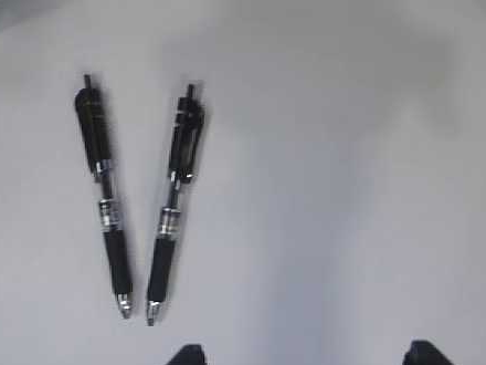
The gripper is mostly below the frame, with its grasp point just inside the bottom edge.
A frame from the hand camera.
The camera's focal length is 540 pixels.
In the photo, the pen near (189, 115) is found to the left of the gripper.
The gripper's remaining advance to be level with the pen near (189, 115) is 22.1 centimetres.
